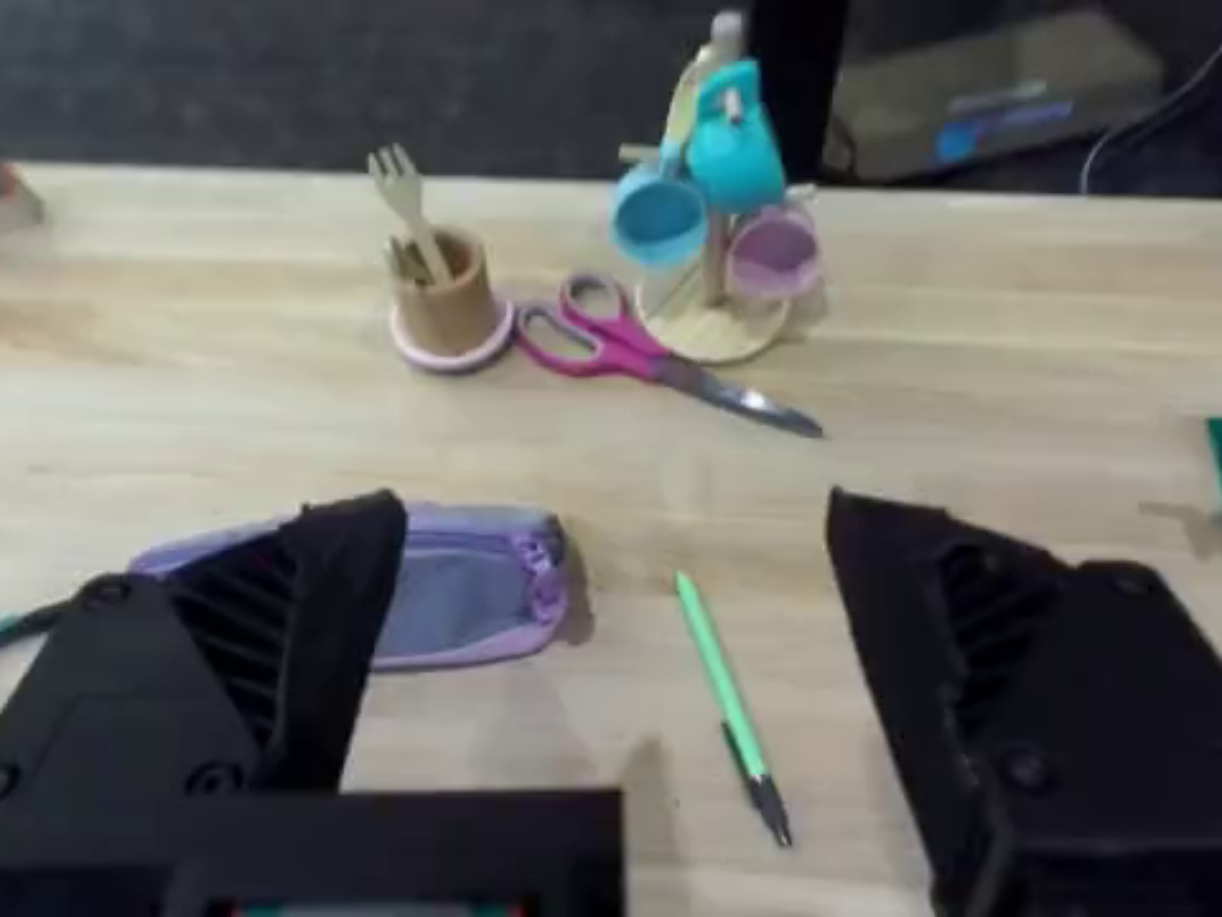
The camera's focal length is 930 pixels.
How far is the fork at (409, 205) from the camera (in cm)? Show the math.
True size ≈ 8.6 cm
Opposite edges: (381, 148), (447, 280)
Apparent size = √((447 - 381)² + (280 - 148)²) = 148 px
Distance = focal length × true size / apparent size = 930 × 8.6 / 148 = 54.0 cm
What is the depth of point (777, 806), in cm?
45.2
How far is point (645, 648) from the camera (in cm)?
50.2
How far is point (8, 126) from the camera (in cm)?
205.5
